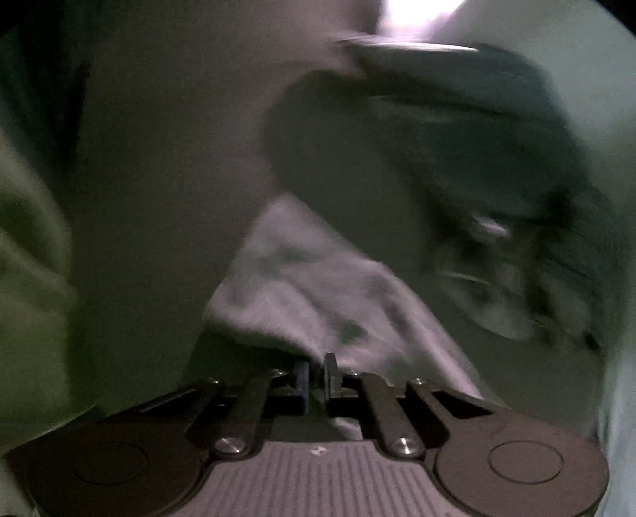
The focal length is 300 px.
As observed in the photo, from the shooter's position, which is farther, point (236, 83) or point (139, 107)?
point (236, 83)

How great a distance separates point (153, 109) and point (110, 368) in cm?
20.2

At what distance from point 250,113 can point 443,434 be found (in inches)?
10.61

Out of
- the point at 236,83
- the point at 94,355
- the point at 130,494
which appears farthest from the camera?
the point at 236,83

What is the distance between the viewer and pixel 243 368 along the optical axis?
0.181 m

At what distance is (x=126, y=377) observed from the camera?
148 mm

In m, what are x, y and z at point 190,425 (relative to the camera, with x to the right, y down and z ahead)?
(-0.033, 0.036, 0.064)

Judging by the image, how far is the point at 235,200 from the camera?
0.207 m

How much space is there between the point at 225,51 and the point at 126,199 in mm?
192

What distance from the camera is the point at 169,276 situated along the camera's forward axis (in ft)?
0.566

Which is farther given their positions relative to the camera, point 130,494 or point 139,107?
point 139,107

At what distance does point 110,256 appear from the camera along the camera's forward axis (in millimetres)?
155

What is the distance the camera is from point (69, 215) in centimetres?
14.2

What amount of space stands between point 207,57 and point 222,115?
0.088 meters

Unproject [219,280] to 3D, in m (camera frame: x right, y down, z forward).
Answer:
(-0.066, -0.001, 0.188)

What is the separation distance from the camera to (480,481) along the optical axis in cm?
4.2

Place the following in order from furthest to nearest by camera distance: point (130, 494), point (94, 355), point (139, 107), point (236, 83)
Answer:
point (236, 83)
point (139, 107)
point (94, 355)
point (130, 494)

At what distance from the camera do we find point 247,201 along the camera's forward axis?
21.2 cm

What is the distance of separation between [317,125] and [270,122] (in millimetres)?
43

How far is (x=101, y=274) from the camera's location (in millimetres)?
150

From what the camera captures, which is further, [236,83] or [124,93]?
[236,83]

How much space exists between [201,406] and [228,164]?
190 mm

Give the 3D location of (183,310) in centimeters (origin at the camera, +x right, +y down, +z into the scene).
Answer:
(-8.5, 1.8, 17.3)
